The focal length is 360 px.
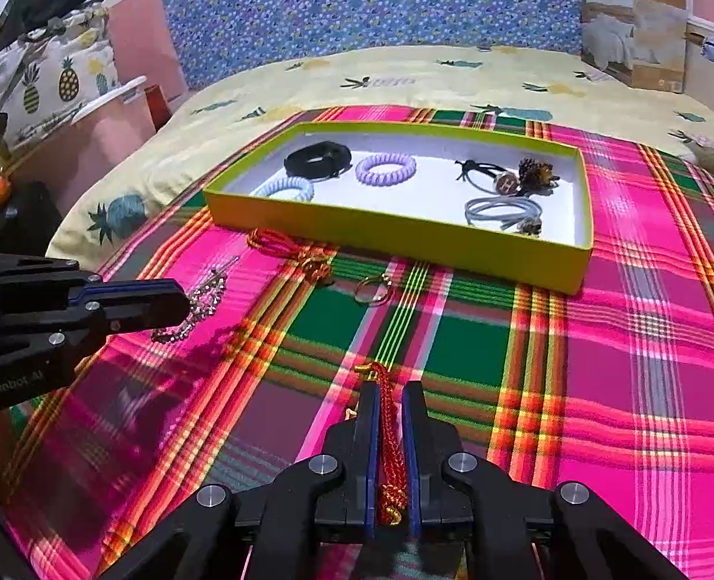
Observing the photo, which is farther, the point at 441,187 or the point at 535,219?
the point at 441,187

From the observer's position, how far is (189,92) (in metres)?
1.29

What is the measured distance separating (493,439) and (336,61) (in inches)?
52.61

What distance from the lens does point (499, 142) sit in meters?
0.28

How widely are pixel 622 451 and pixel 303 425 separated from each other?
144mm

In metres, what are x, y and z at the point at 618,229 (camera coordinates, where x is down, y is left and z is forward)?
(-0.047, -0.192, 0.214)

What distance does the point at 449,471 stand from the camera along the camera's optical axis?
0.07 meters

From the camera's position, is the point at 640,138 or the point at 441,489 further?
the point at 640,138

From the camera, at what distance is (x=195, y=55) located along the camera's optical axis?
1.19 meters

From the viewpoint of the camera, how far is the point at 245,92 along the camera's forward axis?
102.1cm

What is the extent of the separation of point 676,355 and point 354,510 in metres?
0.19

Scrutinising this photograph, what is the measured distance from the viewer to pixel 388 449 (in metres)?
0.11

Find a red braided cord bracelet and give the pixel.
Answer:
(390, 435)

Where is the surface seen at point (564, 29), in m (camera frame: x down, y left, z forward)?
(-1.138, -0.852, 1.056)

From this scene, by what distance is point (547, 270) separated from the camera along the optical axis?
0.17 metres

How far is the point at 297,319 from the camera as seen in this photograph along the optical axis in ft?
0.65

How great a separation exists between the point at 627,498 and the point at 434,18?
155.4 cm

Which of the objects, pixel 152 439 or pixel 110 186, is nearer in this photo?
pixel 152 439
